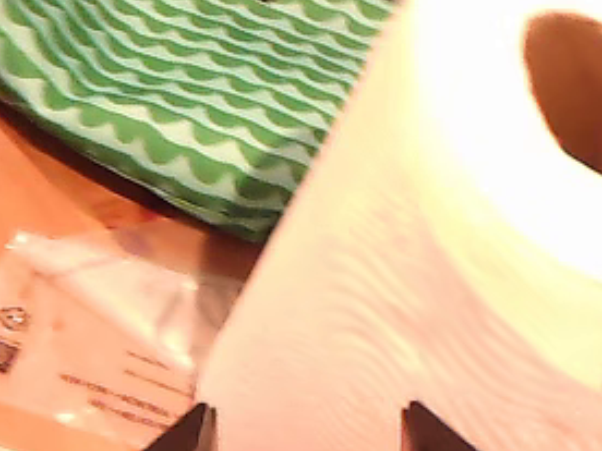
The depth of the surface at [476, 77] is 8.3 in.
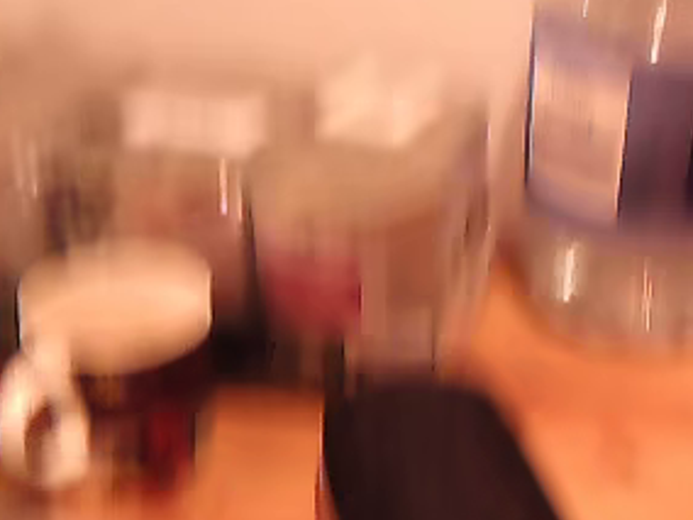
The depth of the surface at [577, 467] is 20.2 in.
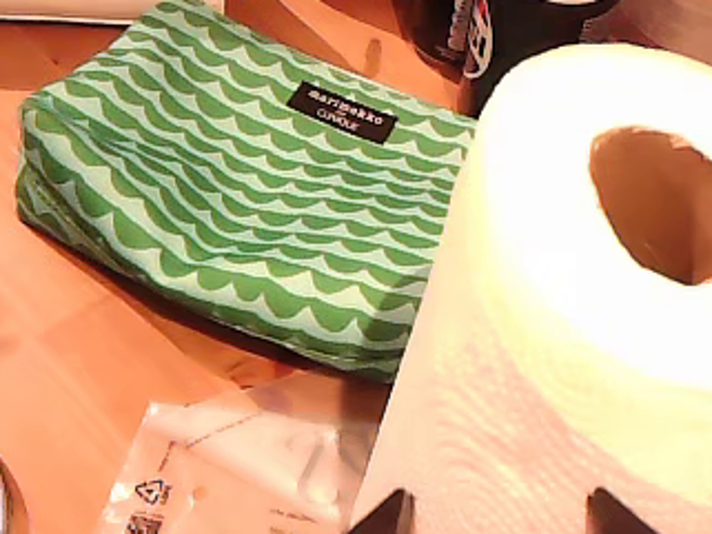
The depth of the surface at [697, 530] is 7.5 in.
